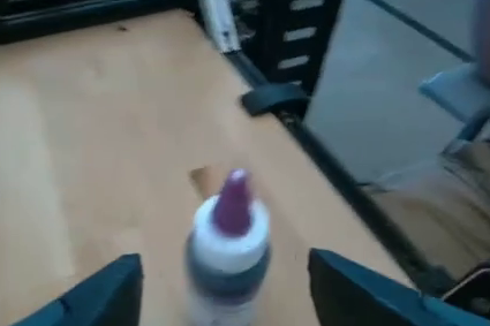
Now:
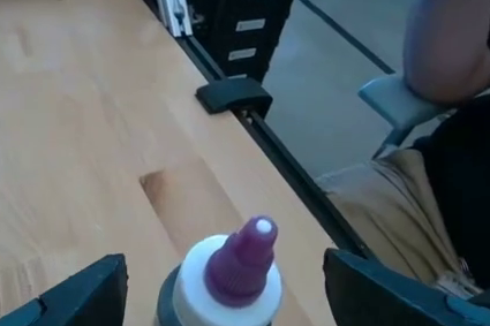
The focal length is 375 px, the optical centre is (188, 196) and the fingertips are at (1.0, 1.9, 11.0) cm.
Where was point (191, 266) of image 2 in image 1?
[201, 214]
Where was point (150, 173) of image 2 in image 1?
[197, 168]
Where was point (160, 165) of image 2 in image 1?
[205, 162]
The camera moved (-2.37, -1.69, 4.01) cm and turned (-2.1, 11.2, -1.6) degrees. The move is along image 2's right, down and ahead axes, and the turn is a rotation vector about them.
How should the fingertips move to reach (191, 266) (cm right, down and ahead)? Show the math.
Same point in image 1: (201, 214)
Lens distortion: small
With the camera's turn undone = (201, 214) rotated by (2.1, -11.2, 1.6) degrees = (127, 200)
Parallax in y = 200 - 266 = -66 px
Pixels from centre = 200 - 196 = 4 px
Depth = (focal length * move down - pixels from centre * move ahead) / parallax = (375 * (-1.69) - 4 * 4.01) / (-66) = (-633.75 - 16.04) / (-66) = -649.79 / (-66) = 9.8 cm
Right of the camera = (x - centre x) * depth / focal length = (191 - 188) * 9.8 / 375 = 0.1 cm
Down from the camera = (y - centre y) * depth / focal length = (266 - 196) * 9.8 / 375 = 1.8 cm
From the fingertips = (right, down, depth) - fingertips = (0.1, 1.8, 9.8) - (1.0, 1.9, 11.0) = (-0.9, -0.1, -1.2) cm
Between the fingers? yes
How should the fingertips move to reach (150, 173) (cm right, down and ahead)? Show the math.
Same point in image 1: (197, 168)
Lens distortion: small
With the camera's turn undone = (197, 168) rotated by (2.1, -11.2, 1.6) degrees = (124, 153)
Parallax in x = 124 - 150 = -26 px
Pixels from centre = 124 - 188 = -64 px
Depth = (focal length * move right - pixels from centre * move ahead) / parallax = (375 * (-2.37) - (-64) * 4.01) / (-26) = (-888.75 - (-256.64)) / (-26) = -632.11 / (-26) = 24.3 cm
Right of the camera = (x - centre x) * depth / focal length = (150 - 188) * 24.3 / 375 = -2.5 cm
Down from the camera = (y - centre y) * depth / focal length = (173 - 196) * 24.3 / 375 = -1.5 cm
From the fingertips = (right, down, depth) - fingertips = (-2.5, -1.5, 24.3) - (1.0, 1.9, 11.0) = (-3.5, -3.4, 13.3) cm
Between the fingers? no
